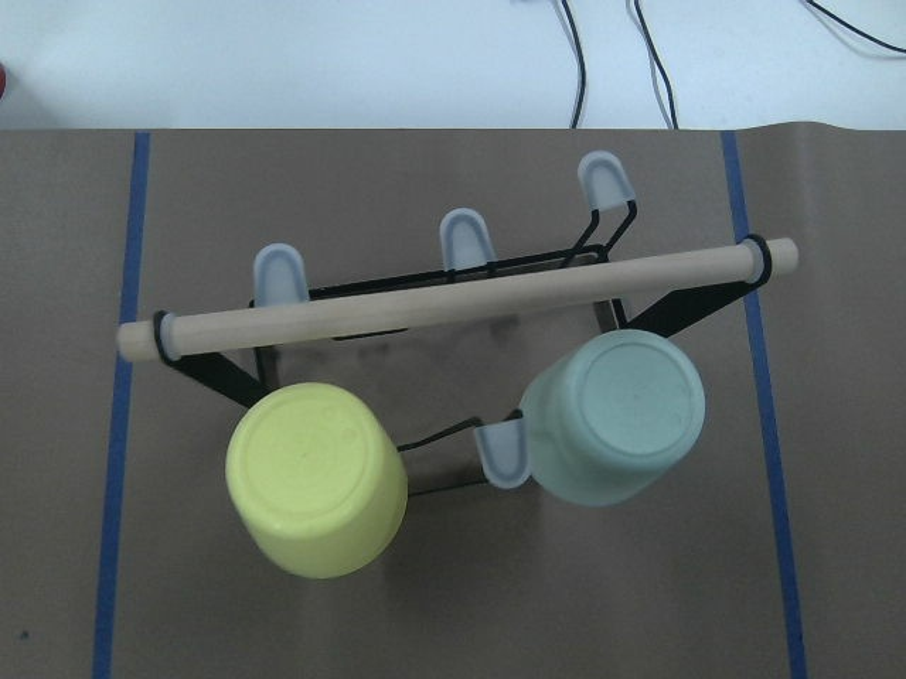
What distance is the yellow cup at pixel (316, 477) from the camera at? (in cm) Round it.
Roughly 24 cm
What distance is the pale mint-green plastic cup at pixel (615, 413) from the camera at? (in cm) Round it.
Roughly 26 cm
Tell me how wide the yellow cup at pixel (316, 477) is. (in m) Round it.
Roughly 0.06 m
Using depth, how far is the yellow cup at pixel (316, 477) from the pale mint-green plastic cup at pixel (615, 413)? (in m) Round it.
Roughly 0.12 m
